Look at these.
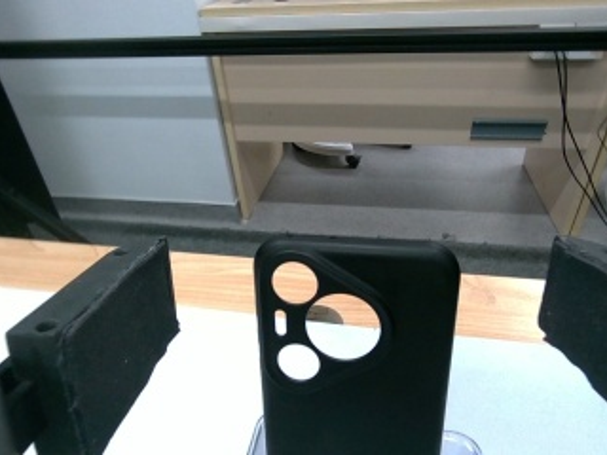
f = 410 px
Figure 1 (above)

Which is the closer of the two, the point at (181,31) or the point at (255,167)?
The point at (181,31)
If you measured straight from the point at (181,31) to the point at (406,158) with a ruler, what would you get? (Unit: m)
About 1.18 metres
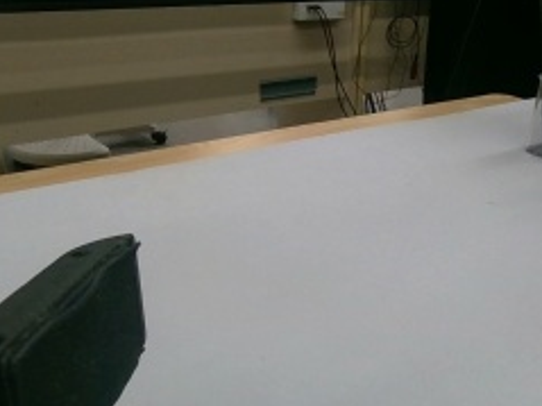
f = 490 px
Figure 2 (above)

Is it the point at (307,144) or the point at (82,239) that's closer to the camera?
The point at (82,239)
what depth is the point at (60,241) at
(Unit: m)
About 0.33 metres
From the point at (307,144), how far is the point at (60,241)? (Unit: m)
About 0.25 metres
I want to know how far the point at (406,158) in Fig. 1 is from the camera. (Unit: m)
About 1.99 metres
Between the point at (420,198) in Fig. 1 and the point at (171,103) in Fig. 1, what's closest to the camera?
The point at (171,103) in Fig. 1
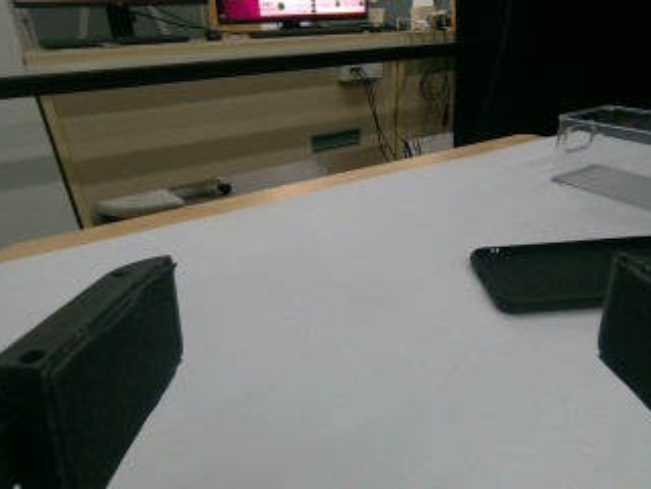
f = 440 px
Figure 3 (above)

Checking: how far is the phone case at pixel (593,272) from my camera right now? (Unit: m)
About 0.32 metres
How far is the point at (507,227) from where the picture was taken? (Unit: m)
About 0.40 metres
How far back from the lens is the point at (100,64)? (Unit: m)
About 1.23 metres
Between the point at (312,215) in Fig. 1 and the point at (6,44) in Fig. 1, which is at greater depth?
The point at (312,215) in Fig. 1
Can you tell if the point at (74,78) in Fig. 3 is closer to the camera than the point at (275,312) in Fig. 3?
No
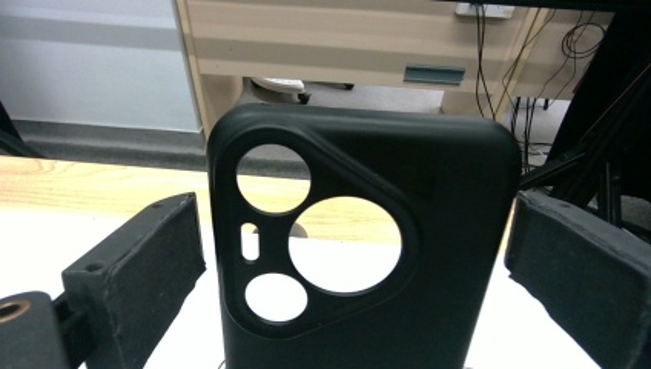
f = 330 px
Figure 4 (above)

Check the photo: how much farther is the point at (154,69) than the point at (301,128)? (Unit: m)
About 1.19 metres
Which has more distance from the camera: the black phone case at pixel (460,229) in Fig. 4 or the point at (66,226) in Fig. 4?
The point at (66,226) in Fig. 4
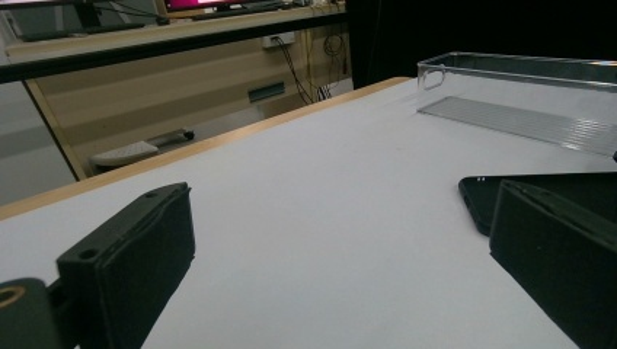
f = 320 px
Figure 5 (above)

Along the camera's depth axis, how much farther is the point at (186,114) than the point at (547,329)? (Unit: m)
About 1.27 metres
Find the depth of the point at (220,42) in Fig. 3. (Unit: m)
About 1.46 metres
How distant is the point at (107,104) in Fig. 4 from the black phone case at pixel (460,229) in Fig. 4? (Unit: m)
About 1.61 metres
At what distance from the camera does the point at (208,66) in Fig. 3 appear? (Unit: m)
About 1.08 metres
